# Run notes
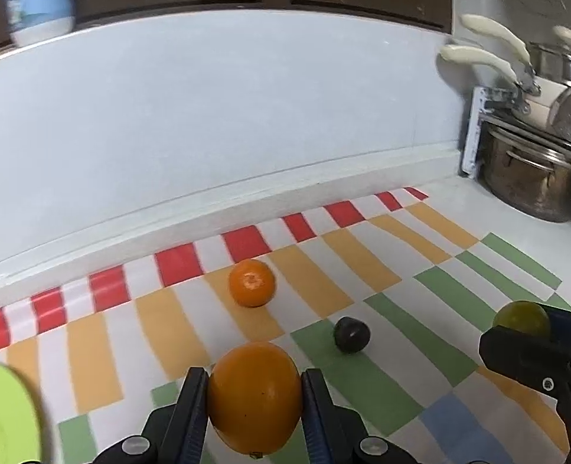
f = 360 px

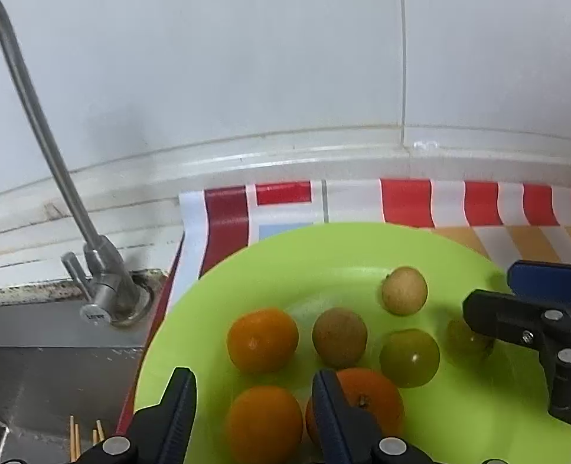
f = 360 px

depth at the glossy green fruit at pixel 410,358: 150 millimetres.
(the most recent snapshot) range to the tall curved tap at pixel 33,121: 151 millimetres.
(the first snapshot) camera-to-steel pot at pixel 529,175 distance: 465 millimetres.
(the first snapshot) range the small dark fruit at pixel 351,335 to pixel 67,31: 352 millimetres.
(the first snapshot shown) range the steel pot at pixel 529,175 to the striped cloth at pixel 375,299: 366 millimetres.
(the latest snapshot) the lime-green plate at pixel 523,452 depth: 114 millimetres.
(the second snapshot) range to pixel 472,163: 268 millimetres.
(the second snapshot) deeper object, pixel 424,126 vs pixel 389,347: Pixel 424,126.
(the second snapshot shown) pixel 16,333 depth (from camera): 230 millimetres.
